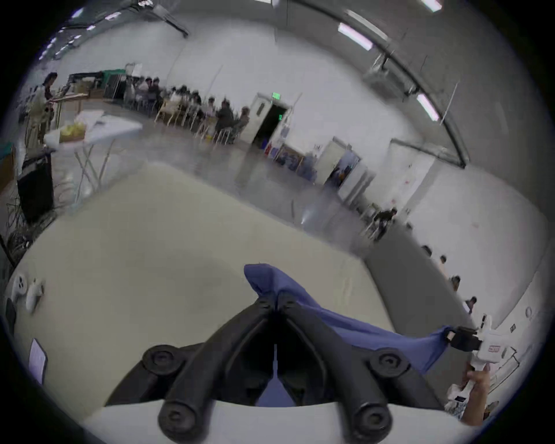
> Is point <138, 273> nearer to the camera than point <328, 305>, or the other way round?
Point <138, 273>, by the look of it.
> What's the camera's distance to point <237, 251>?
Around 746 mm.
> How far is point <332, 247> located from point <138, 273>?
~1313 mm
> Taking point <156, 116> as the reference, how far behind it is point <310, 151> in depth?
Point <310, 151> is farther by 3145 mm.
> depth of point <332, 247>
Depth: 1328 mm.
